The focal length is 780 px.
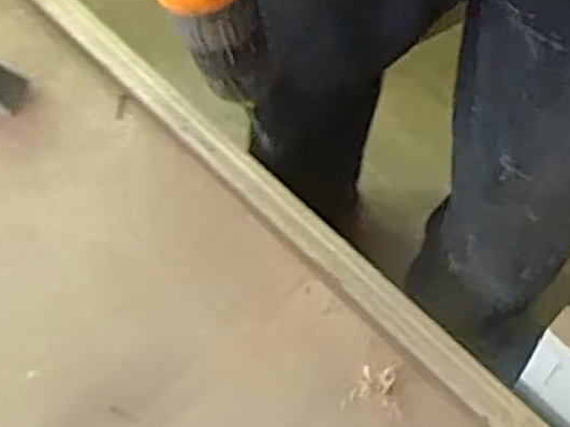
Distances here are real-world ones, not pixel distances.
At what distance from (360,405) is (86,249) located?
329 millimetres

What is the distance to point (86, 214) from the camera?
86.2cm

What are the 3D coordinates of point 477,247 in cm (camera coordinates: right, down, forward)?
(16.5, 2.9, 65.7)

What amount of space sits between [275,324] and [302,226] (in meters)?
0.101

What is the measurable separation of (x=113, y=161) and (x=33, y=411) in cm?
27.3

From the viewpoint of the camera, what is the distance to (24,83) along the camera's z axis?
0.918 meters

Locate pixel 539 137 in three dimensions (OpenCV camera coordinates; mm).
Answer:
(188, -56, 562)

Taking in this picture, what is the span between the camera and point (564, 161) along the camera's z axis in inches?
22.13

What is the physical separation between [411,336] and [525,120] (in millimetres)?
250

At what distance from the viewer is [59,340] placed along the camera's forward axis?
2.617 ft

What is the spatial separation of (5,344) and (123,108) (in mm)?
284

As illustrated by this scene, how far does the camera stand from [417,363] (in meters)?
0.736

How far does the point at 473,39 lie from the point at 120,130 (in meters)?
0.433

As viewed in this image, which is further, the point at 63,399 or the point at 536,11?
the point at 63,399

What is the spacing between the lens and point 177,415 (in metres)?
0.759

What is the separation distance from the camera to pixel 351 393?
734 millimetres

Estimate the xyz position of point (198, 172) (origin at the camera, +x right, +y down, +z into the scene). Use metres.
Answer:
(-0.091, -0.044, 0.860)

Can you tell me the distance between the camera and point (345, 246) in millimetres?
755

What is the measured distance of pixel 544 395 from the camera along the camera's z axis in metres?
0.659
